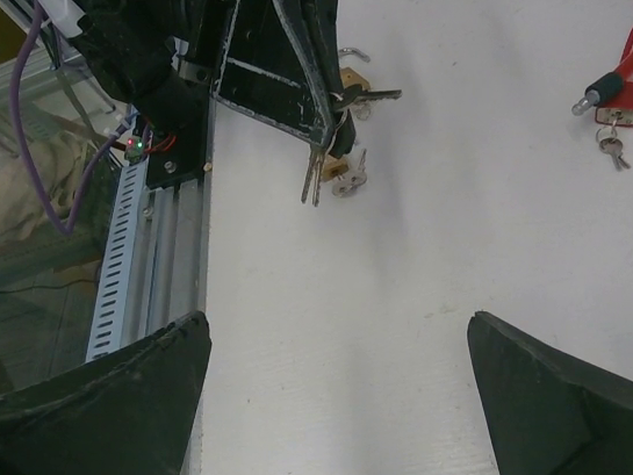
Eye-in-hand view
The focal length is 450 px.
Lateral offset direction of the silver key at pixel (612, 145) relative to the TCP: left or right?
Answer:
My answer: right.
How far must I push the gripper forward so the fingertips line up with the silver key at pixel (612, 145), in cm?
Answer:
22 centimeters in the pointing direction.
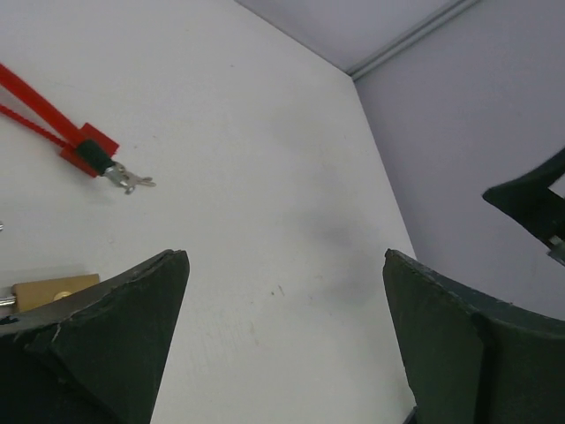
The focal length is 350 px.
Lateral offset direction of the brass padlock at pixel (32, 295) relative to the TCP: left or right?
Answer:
My answer: left.
